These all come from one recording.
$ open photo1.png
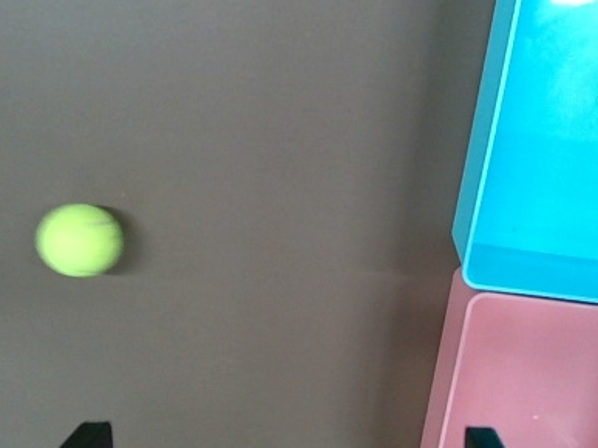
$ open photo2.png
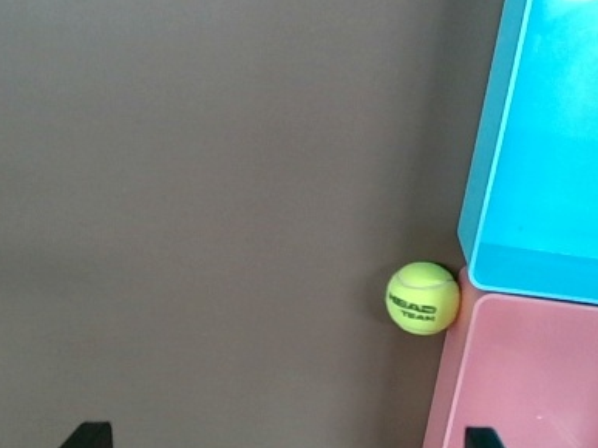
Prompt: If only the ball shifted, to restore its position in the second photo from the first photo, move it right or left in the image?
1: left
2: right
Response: 2

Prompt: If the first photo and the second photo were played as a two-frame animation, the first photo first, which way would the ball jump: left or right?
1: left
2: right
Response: 2

